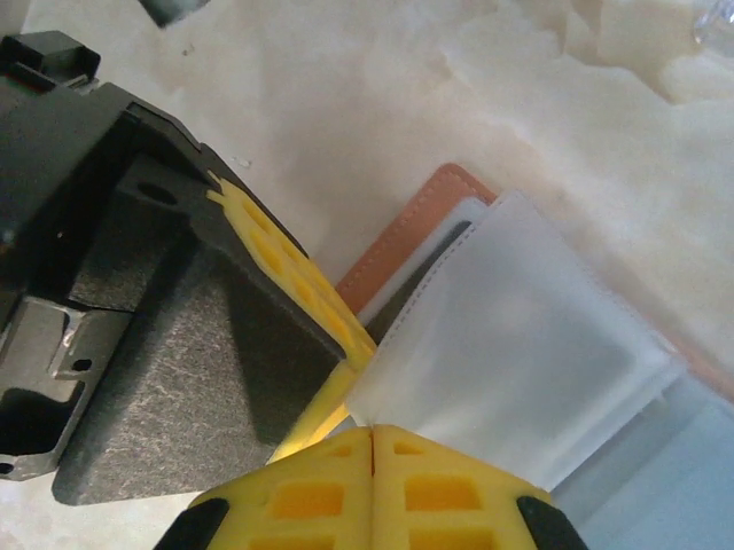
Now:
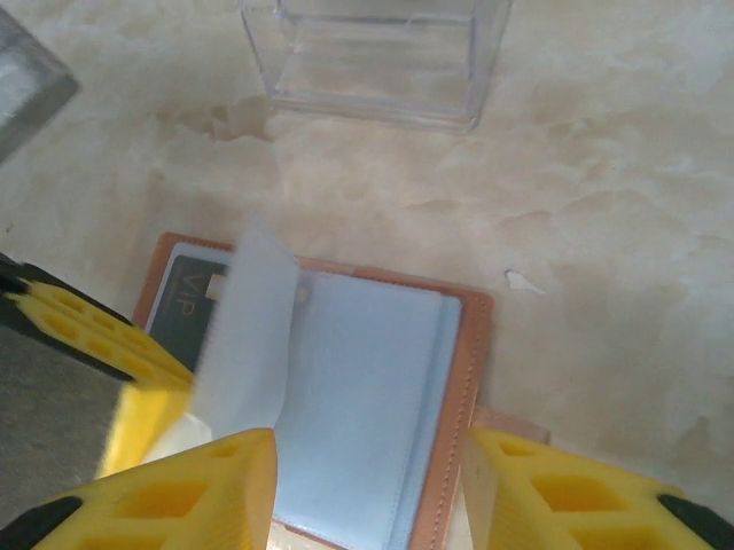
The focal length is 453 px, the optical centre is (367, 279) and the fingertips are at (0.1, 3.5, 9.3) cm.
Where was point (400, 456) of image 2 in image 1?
out of view
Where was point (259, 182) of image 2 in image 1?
[619, 165]
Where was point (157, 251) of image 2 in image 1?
[423, 195]
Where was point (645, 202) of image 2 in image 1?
out of view
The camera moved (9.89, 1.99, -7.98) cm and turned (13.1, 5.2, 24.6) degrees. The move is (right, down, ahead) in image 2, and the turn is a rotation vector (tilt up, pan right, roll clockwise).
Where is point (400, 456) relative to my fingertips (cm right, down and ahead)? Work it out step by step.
Same point in image 1: out of view, so can't triangulate
Depth ≈ 16.0 cm
Right of the camera = (x − centre x) × depth ÷ focal length = (400 − 367) × 16.0 ÷ 453 = 1.2 cm
Down from the camera = (y − centre y) × depth ÷ focal length = (456 − 279) × 16.0 ÷ 453 = 6.3 cm
Offset = (right, down, depth) − fingertips = (1.2, 6.3, 16.0) − (0.1, 3.5, 9.3) = (1.1, 2.8, 6.7) cm
If I closed now, would that point be between the fingertips? no
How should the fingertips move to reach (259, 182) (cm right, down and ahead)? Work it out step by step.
Same point in image 1: (619, 165)
Lens distortion: small
Corrected for the turn = (619, 165) rotated by (-13.1, -5.2, -24.6) degrees = (515, 193)
Parallax in x = 515 − 259 = 256 px
Pixels from centre = 515 − 367 = 148 px
Depth = (focal length × move right − pixels from centre × move ahead) ÷ parallax = (453 × 9.89 − 148 × (-7.98)) ÷ 256 = (4480.17 − (-1181.04)) ÷ 256 = 5661.21 ÷ 256 = 22.1 cm
Right of the camera = (x − centre x) × depth ÷ focal length = (259 − 367) × 22.1 ÷ 453 = -5.3 cm
Down from the camera = (y − centre y) × depth ÷ focal length = (182 − 279) × 22.1 ÷ 453 = -4.7 cm
Offset = (right, down, depth) − fingertips = (-5.3, -4.7, 22.1) − (0.1, 3.5, 9.3) = (-5.4, -8.2, 12.8) cm
If I closed now, would that point be between the fingertips? no
